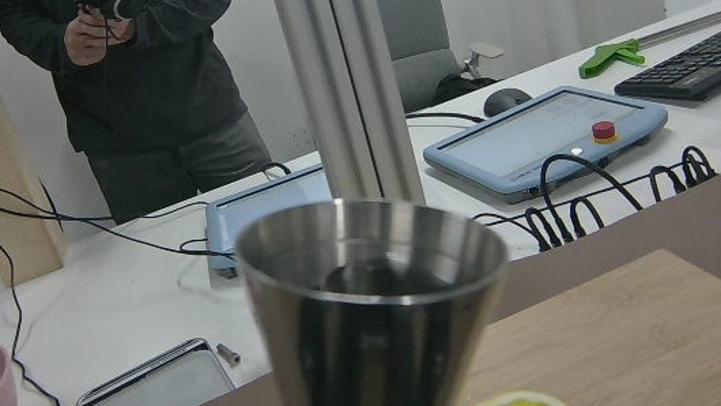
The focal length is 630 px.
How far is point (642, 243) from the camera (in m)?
0.517
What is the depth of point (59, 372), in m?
0.753
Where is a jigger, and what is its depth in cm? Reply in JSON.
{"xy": [361, 358], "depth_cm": 17.7}
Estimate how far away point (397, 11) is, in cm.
209.0
